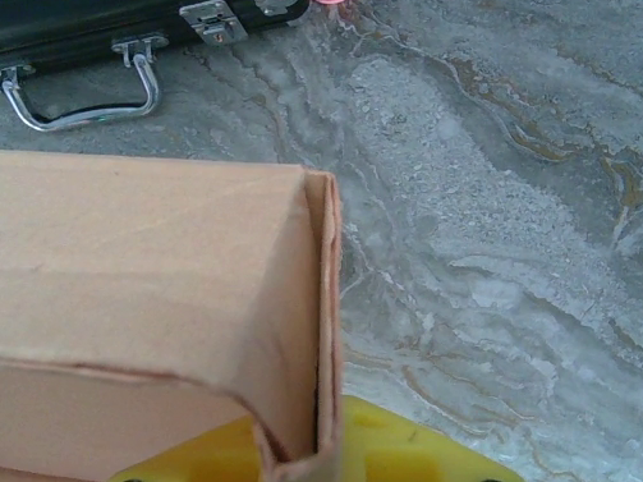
farther one between the spot at pixel (618, 382) and the handle at (87, 96) ... the handle at (87, 96)
the spot at pixel (545, 477) z distance from camera ... 25 centimetres
the spot at pixel (538, 54)/the spot at pixel (142, 200) farther from lens ... the spot at pixel (538, 54)
more distant of the spot at pixel (439, 388) / the spot at pixel (207, 196) ... the spot at pixel (439, 388)
measured depth of the spot at pixel (633, 10) ... 26 centimetres
